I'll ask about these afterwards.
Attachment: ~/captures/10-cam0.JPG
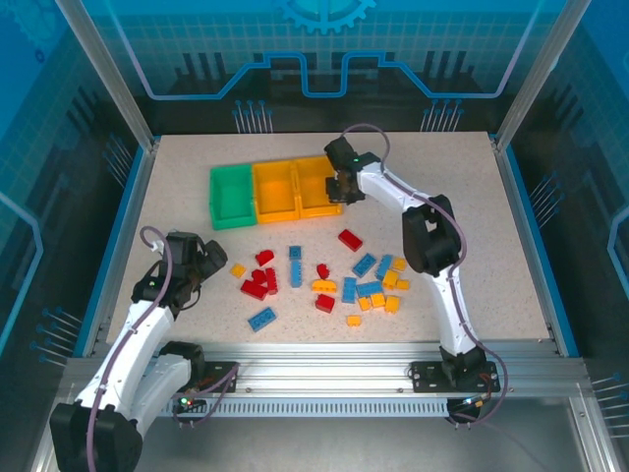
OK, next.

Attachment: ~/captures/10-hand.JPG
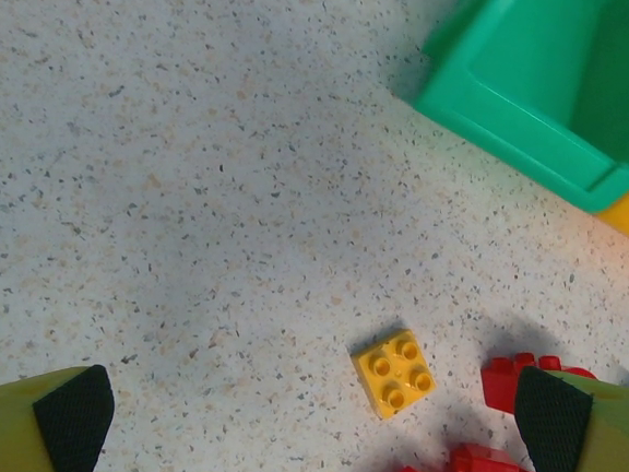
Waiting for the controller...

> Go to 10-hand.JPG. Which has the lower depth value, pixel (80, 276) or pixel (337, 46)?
Pixel (80, 276).
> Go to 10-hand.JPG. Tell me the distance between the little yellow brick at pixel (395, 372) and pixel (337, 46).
17.2 centimeters.
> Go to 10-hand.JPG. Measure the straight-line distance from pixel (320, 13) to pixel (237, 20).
4.7 centimeters.
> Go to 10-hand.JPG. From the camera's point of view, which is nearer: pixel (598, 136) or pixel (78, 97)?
Pixel (78, 97).
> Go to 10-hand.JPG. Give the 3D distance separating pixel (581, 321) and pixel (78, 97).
29.5 centimeters.
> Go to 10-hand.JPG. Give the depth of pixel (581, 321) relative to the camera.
25.3 centimeters.
